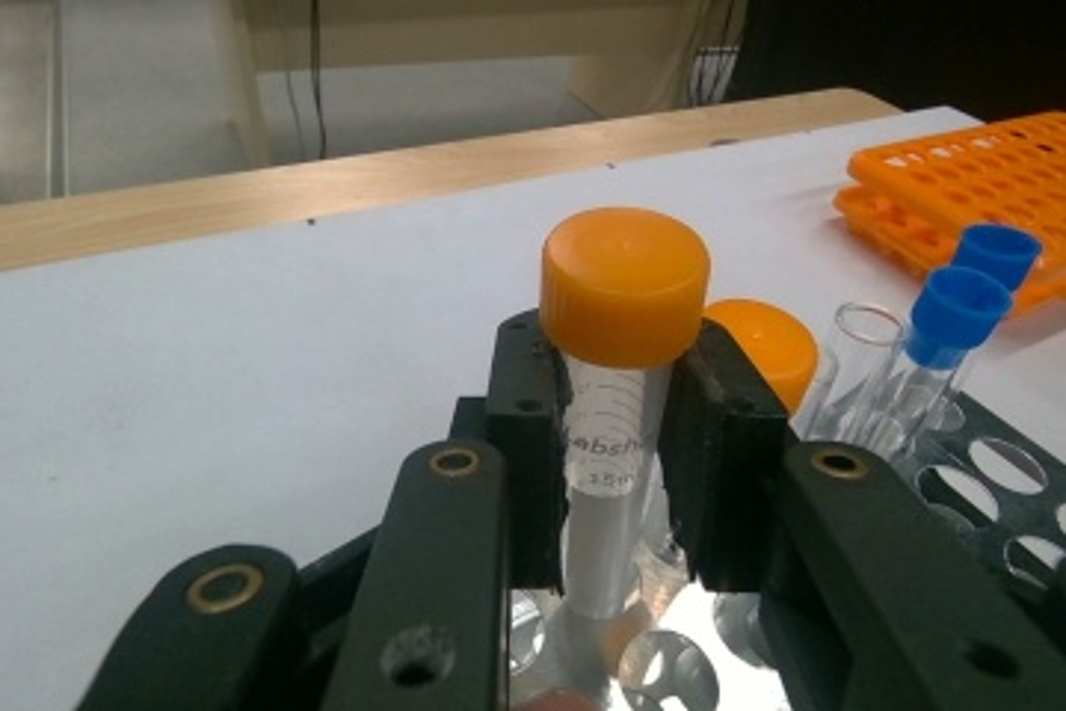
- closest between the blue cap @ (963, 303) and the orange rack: the blue cap
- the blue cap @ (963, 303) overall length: 2.2 centimeters
